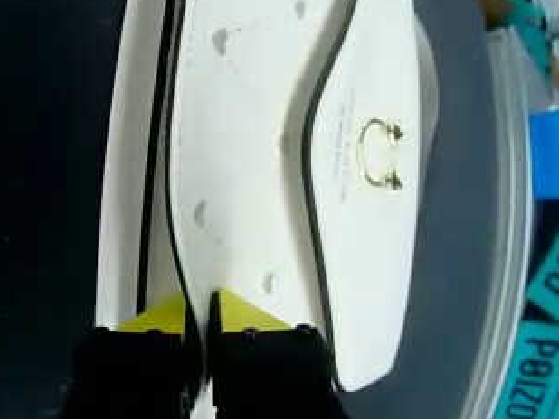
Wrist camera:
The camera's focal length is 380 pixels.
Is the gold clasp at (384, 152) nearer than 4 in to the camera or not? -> No.
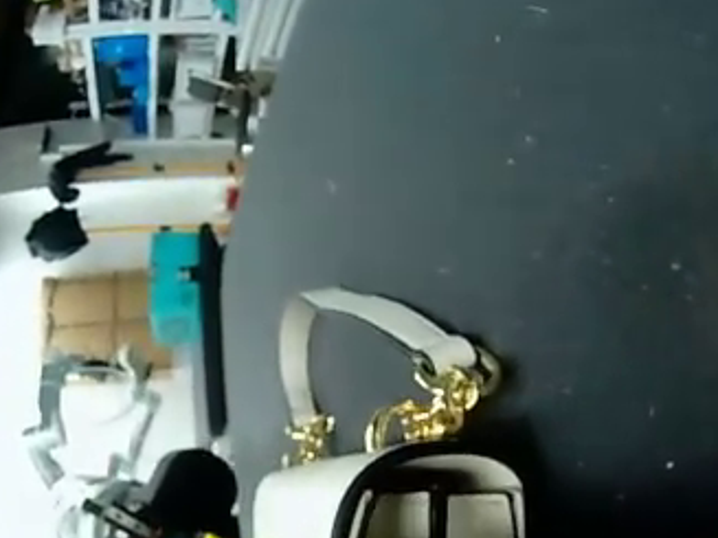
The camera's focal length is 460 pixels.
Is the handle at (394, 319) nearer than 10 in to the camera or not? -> Yes.
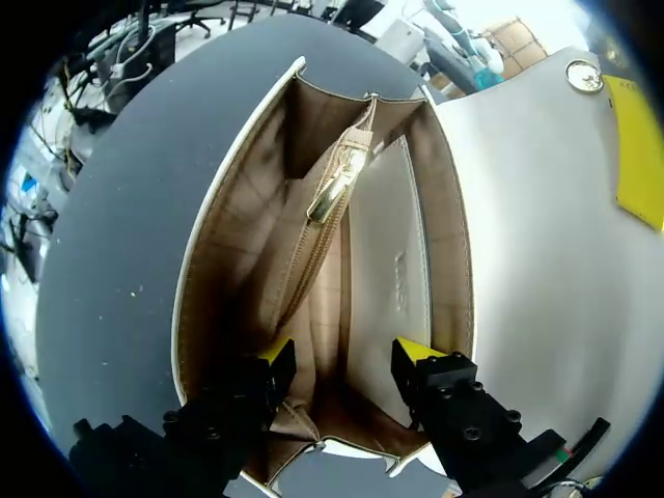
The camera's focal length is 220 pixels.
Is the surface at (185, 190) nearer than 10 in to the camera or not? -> Yes.
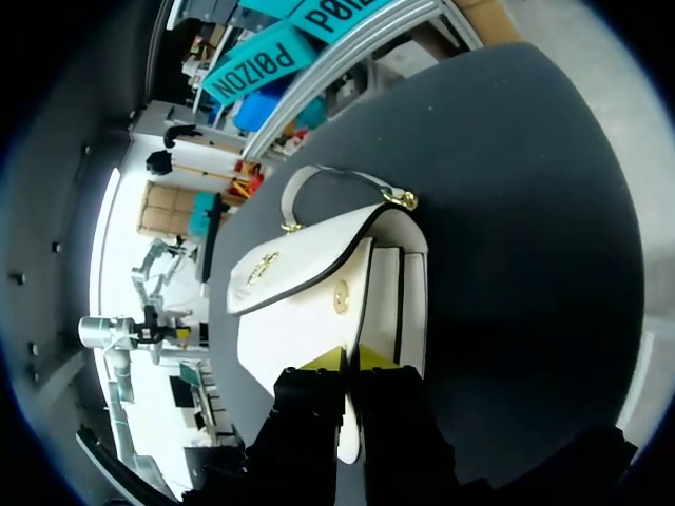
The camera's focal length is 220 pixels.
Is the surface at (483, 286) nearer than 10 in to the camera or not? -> Yes.
